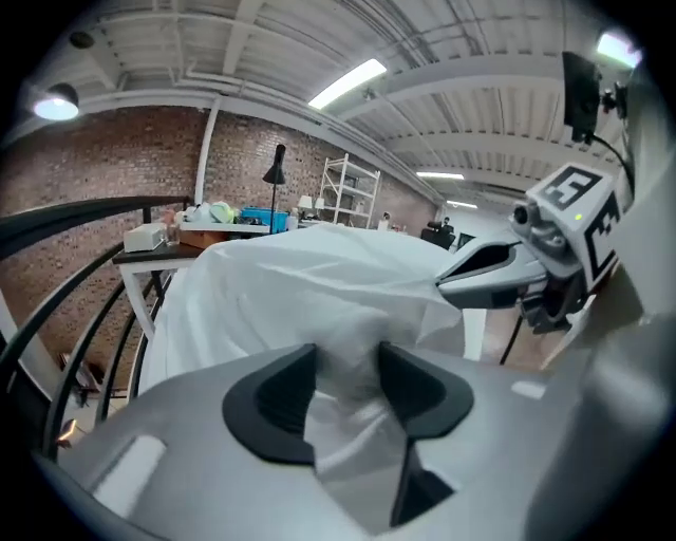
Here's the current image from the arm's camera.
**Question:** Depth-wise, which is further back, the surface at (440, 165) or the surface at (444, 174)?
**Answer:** The surface at (440, 165).

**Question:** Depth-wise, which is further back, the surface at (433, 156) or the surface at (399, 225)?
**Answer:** The surface at (399, 225).

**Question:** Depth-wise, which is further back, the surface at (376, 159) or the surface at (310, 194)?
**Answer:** The surface at (376, 159).

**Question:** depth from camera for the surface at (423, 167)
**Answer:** 4.13 metres.

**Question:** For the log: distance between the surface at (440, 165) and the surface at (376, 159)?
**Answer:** 1.95 metres.

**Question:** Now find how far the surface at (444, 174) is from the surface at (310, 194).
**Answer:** 3.11 metres.

